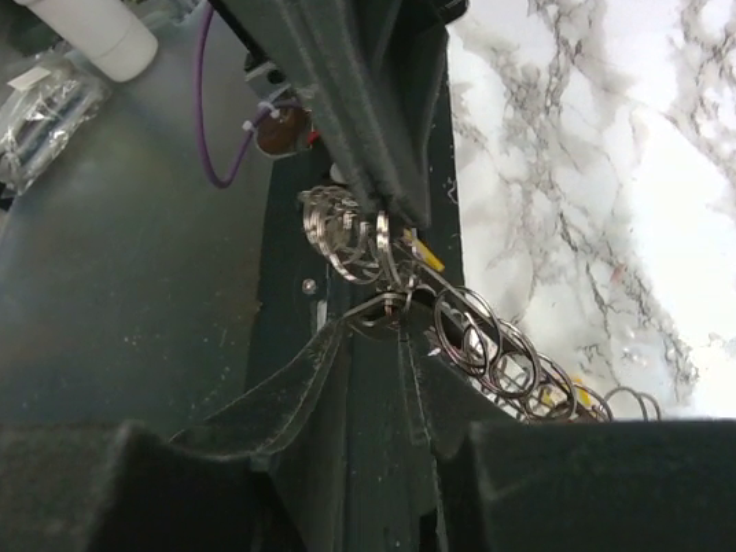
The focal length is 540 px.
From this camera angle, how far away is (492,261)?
0.344m

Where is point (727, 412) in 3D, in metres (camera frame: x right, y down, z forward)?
(0.173, 0.066, 0.251)

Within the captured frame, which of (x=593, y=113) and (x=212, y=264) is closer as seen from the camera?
(x=593, y=113)

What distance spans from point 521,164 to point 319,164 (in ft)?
0.556

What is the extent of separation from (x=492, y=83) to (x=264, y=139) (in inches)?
8.41

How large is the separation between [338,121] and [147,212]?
45.9cm

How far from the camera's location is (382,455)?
321mm

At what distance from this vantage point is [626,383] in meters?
0.277

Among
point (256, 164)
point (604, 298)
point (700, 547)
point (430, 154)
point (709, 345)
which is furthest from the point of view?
point (256, 164)

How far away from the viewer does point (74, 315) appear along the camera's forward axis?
509 mm

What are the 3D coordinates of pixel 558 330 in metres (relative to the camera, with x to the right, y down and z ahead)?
(0.109, 0.031, 0.306)

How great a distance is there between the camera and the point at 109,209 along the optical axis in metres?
0.562

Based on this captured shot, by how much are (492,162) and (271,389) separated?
31.7 cm

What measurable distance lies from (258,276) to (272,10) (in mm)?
318

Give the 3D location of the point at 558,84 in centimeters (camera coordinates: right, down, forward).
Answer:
(13.9, -14.0, 38.2)

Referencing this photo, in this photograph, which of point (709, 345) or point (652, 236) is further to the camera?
point (652, 236)

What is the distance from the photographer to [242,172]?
1.618 feet

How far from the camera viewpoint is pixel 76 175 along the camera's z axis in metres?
0.625

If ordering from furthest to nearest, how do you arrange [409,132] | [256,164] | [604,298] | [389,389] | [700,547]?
[256,164]
[389,389]
[604,298]
[409,132]
[700,547]

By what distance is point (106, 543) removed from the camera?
38 mm

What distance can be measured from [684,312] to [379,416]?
0.182 metres

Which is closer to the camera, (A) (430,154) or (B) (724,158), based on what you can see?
(B) (724,158)

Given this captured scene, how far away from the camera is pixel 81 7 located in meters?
0.588
